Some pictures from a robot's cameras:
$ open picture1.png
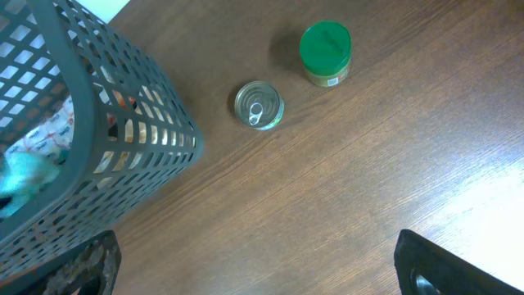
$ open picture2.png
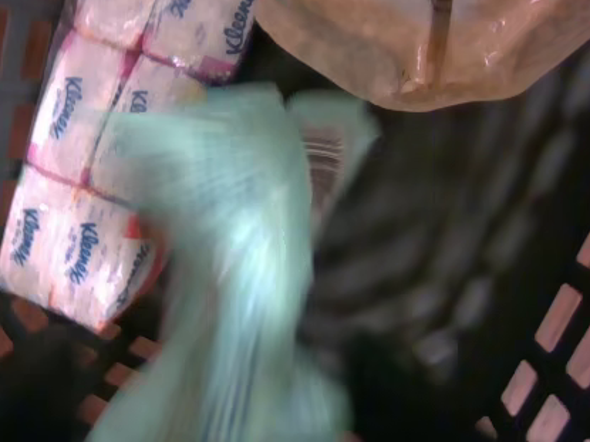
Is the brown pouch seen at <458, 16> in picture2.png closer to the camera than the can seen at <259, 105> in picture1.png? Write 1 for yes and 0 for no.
1
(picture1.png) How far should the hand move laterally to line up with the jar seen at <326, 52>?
right 8.4 centimetres
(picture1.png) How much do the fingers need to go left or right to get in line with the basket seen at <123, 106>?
left 14.1 centimetres
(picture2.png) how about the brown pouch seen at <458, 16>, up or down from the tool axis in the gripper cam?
up
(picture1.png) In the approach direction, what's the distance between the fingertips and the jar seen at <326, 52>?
29.1 centimetres
